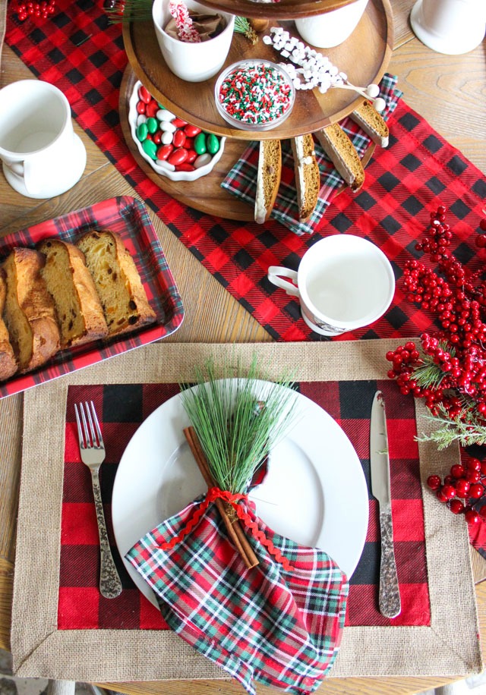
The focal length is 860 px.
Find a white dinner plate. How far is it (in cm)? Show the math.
Location: (282, 500)
Endpoints: (116, 477), (367, 491)
Size in the image = sqrt((367 - 116)**2 + (491 - 477)**2) = 251 px
Real size ~ 26.4 cm
Depth = focal length * real size / size in the image = 860 * 26.4 / 251 = 90.5 cm
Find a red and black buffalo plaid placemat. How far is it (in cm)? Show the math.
Location: (124, 426)
Endpoints: (64, 514), (419, 495)
Size in the image = sqrt((419 - 64)**2 + (514 - 495)**2) = 356 px
Real size ~ 38.0 cm
Depth = focal length * real size / size in the image = 860 * 38.0 / 356 = 91.8 cm
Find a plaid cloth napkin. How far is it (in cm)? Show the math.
Location: (327, 170)
Endpoints: (251, 205), (402, 92)
Size in the image = sqrt((402 - 251)**2 + (205 - 92)**2) = 189 px
Real size ~ 21.8 cm
Depth = focal length * real size / size in the image = 860 * 21.8 / 189 = 99.2 cm
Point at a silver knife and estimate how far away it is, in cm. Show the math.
Location: (385, 507)
Endpoints: (376, 392), (391, 617)
Size in the image = sqrt((391 - 376)**2 + (617 - 392)**2) = 225 px
Real size ~ 23.9 cm
Depth = focal length * real size / size in the image = 860 * 23.9 / 225 = 91.4 cm
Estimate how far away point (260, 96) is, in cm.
90.1
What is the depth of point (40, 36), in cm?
105.9
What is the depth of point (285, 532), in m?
0.903
